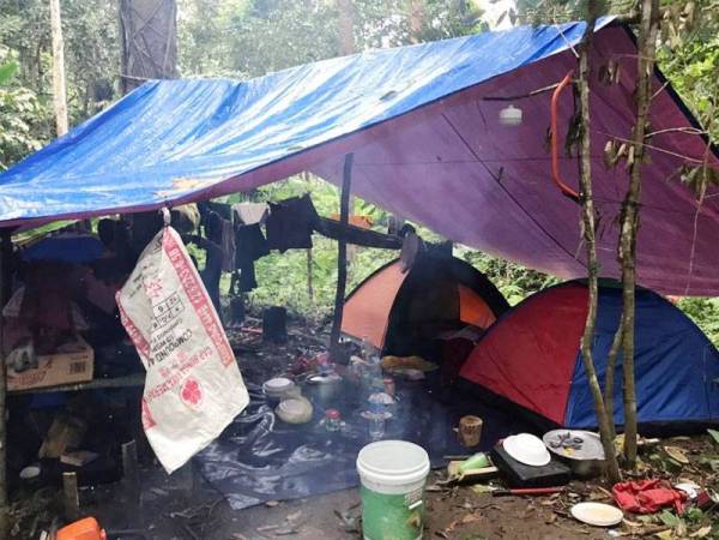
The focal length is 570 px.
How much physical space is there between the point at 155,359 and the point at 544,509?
7.83ft

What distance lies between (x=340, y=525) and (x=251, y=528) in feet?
1.65

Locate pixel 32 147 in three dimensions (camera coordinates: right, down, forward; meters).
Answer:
(-6.03, -2.27, 10.61)

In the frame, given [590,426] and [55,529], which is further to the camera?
[590,426]

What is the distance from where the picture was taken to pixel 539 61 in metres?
3.18

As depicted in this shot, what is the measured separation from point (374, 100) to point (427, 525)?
2512 millimetres

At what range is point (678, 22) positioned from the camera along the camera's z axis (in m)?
2.97

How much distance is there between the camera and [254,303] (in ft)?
28.6

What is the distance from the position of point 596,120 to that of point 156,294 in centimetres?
306

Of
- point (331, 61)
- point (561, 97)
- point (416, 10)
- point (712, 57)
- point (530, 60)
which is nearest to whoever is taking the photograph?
point (530, 60)

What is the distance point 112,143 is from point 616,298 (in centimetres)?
413

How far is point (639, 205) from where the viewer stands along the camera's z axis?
332cm

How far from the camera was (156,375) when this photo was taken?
267 centimetres

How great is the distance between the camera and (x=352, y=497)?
3549 mm

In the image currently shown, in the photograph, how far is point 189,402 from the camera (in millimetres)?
2684

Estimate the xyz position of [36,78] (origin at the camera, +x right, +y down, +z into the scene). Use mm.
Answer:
(-7488, -4432, 13328)

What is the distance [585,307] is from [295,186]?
10475 millimetres

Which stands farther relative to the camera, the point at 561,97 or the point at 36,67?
the point at 36,67

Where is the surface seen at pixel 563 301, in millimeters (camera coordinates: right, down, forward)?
(1607, 250, 4520)

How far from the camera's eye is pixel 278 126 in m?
3.95

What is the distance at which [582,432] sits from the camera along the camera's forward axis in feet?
12.7

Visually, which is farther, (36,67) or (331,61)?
(36,67)

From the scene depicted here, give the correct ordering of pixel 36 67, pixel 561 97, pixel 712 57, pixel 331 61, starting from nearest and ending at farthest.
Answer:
pixel 561 97 → pixel 331 61 → pixel 712 57 → pixel 36 67
